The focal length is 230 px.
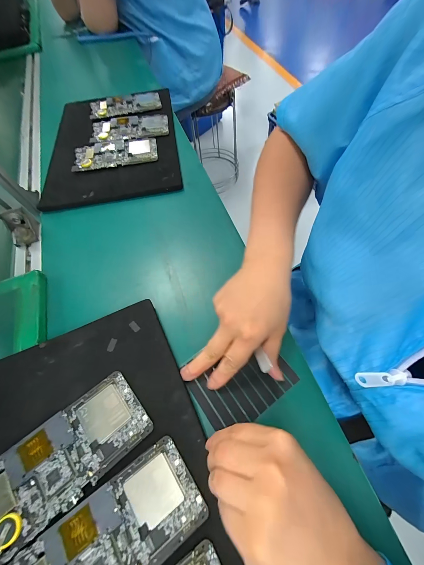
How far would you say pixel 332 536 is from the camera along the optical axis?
148 mm

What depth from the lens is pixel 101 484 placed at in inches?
8.14

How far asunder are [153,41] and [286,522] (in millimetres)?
1081

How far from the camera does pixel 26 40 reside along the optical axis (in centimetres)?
65.4

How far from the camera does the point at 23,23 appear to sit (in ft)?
2.122

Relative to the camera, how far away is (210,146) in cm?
143.0

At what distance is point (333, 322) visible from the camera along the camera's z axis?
0.218m

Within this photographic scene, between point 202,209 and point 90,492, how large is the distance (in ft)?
1.322

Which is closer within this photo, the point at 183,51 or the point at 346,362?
the point at 346,362

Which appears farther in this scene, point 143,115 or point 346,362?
point 143,115

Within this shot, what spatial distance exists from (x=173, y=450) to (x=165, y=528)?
0.053 metres

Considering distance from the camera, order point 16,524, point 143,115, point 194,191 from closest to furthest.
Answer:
1. point 16,524
2. point 194,191
3. point 143,115

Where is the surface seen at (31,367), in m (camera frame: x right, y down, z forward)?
(-0.199, 0.093, 0.256)

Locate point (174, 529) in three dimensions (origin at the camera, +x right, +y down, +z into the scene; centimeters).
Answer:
(-3.2, 20.7, 19.5)

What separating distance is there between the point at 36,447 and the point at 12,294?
200 mm

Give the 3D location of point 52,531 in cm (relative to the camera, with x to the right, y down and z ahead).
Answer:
(-13.0, 20.3, 18.8)

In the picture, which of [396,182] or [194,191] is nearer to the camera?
[396,182]

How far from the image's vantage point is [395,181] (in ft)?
0.574

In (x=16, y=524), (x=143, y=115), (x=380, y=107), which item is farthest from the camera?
(x=143, y=115)

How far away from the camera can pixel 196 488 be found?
0.688 feet

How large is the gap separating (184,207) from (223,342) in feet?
0.902

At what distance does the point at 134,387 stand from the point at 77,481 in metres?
0.086

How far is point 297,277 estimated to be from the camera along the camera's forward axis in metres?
0.350
